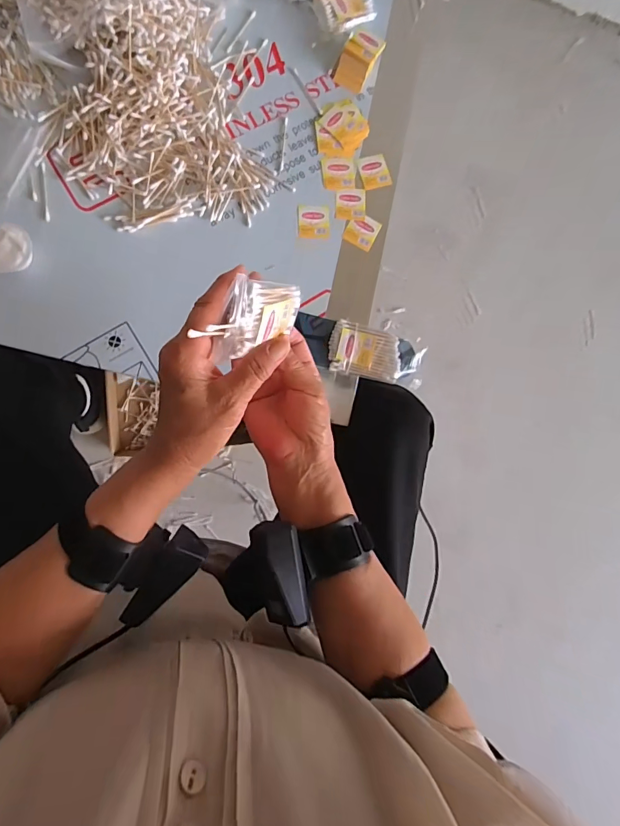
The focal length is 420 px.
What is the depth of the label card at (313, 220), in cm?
53.0
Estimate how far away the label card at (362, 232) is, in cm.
53.6
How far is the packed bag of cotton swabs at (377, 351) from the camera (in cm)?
51.0
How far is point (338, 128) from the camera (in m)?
0.543
